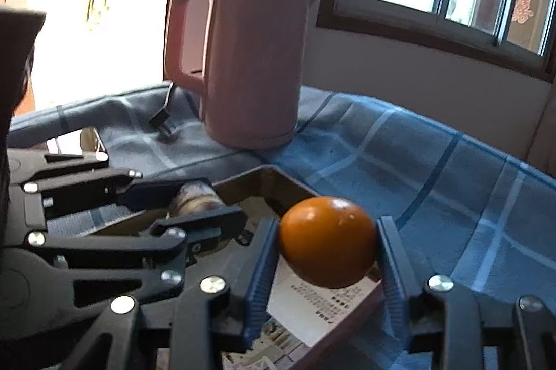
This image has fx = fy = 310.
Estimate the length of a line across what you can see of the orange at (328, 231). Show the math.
Physical span ≈ 3.3 cm
Opposite edges: (328, 196), (328, 287)
Span in the image = 287 − 196 = 91 px
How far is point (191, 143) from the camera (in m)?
0.373
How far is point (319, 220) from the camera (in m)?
0.104
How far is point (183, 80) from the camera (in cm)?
37.7
